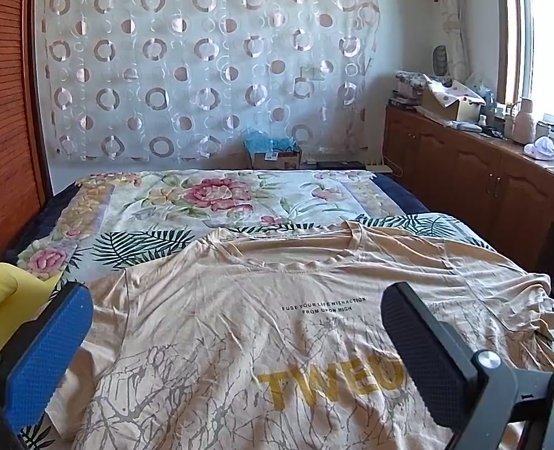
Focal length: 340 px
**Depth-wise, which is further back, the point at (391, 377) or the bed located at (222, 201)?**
the bed located at (222, 201)

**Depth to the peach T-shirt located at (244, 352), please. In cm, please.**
31.3 centimetres

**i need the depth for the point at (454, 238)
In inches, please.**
20.9 inches

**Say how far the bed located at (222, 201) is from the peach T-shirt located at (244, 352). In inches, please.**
38.7 inches

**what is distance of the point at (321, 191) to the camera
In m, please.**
1.392 metres

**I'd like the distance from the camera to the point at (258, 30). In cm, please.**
183.8 centimetres

